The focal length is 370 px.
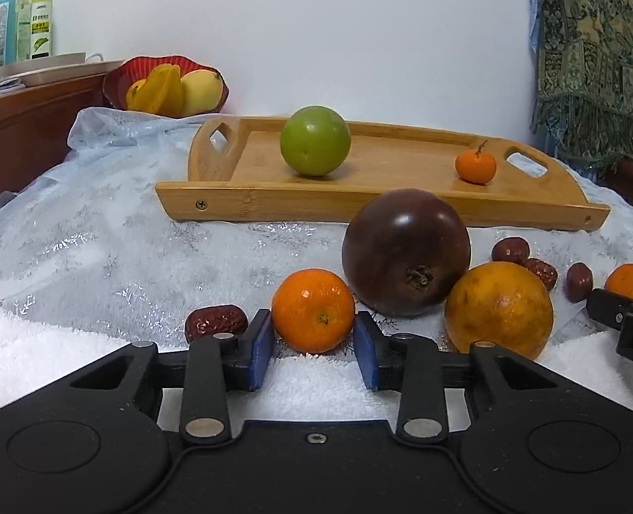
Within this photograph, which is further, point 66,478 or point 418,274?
point 418,274

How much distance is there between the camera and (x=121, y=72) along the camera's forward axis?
535mm

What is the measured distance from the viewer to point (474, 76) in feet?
2.34

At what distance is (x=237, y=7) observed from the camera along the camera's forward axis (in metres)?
0.61

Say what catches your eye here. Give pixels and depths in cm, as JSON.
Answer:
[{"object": "green fruit", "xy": [316, 141], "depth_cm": 27.9}, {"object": "dark purple fruit", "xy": [406, 252], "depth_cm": 16.4}, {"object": "small tangerine", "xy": [476, 164], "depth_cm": 31.7}, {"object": "wooden tray", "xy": [298, 203], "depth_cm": 24.2}]

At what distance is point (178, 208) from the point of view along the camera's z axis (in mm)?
238

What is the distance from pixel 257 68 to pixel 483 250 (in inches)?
24.62

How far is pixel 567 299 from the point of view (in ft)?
0.65

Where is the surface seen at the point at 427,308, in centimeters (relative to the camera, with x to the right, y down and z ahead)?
(5.6, 2.6, 18.0)

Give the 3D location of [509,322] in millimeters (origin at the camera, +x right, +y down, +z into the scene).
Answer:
(79, 28, 138)

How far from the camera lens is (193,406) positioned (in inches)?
2.72

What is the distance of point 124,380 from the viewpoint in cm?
7.5

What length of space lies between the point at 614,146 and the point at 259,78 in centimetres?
84.0

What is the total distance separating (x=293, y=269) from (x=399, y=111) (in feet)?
2.15

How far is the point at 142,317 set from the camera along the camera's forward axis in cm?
16.6

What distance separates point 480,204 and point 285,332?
185mm

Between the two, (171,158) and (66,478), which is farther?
(171,158)

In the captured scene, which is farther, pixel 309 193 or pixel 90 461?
pixel 309 193
